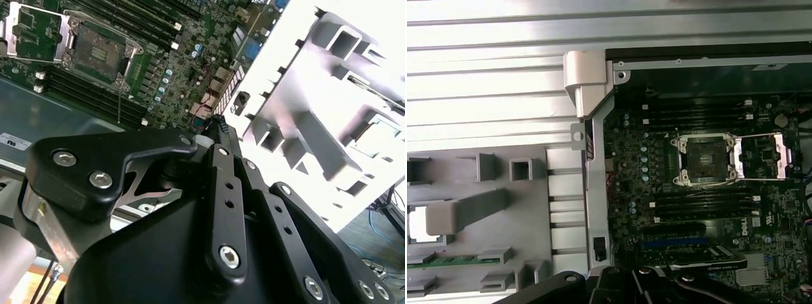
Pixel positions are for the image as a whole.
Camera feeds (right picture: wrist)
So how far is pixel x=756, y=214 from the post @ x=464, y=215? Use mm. 361 mm
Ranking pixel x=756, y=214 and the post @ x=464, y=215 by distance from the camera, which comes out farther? pixel x=756, y=214
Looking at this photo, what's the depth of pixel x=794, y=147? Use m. 0.368 m
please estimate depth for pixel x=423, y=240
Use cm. 35.2 cm
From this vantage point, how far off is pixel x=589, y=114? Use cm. 21.9 cm
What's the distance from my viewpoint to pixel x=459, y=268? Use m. 0.365 m
